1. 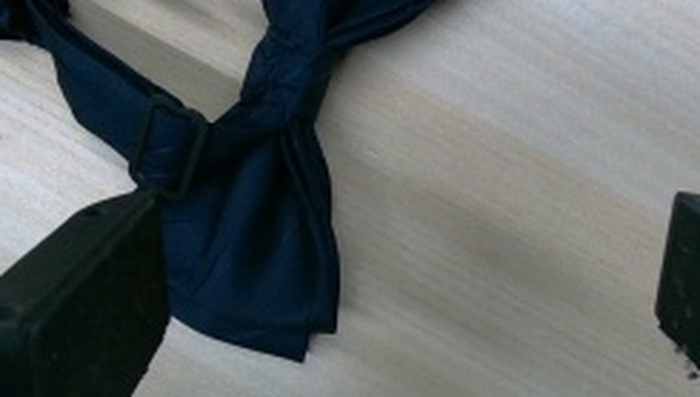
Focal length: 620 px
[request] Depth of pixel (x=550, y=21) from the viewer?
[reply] 13.7 centimeters
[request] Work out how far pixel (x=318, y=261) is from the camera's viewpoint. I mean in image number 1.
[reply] 13.8 centimeters
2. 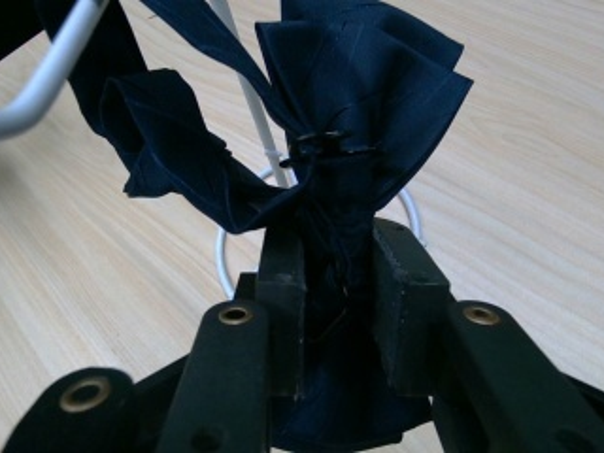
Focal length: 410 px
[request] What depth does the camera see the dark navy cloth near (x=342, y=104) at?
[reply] 9.0 centimeters
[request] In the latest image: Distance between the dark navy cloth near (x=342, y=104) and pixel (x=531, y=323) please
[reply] 19.6 centimeters
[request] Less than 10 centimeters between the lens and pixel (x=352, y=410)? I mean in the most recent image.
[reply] yes
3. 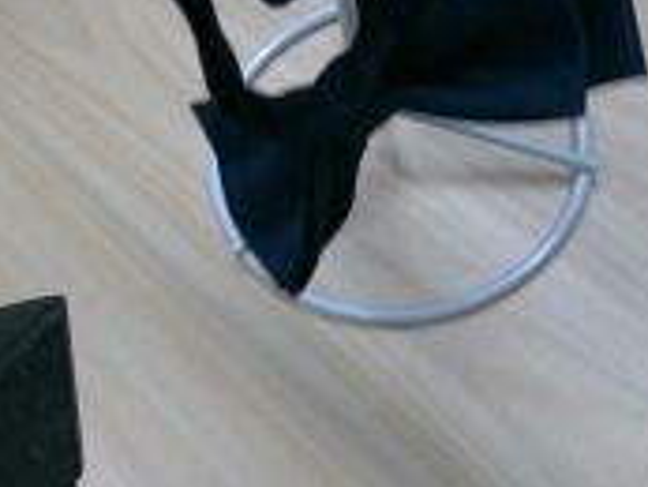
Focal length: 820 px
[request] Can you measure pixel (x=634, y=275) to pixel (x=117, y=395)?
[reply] 17.4 centimeters
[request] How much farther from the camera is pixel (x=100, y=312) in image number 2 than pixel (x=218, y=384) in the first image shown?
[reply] 12.7 centimeters
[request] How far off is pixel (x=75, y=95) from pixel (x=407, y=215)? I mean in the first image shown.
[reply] 7.8 centimeters
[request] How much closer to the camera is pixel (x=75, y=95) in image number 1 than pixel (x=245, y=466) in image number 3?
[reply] 11.6 centimeters
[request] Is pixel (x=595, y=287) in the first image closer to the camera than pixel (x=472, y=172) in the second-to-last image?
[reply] yes
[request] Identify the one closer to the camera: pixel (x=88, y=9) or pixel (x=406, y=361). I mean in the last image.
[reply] pixel (x=406, y=361)
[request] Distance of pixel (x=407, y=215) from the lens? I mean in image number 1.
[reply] 14.2 centimeters
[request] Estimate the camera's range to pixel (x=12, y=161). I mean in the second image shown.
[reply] 36.6 centimeters
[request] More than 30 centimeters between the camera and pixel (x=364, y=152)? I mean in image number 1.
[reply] no
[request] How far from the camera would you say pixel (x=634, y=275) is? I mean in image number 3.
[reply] 25.9 centimeters
